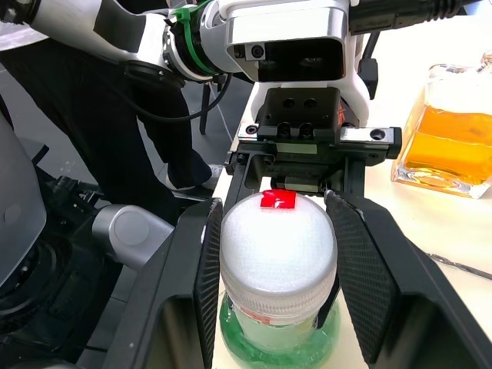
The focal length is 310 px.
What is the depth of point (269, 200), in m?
0.100
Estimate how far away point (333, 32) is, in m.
0.090
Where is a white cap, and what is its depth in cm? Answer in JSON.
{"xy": [277, 250], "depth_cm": 9.0}
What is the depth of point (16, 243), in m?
0.313
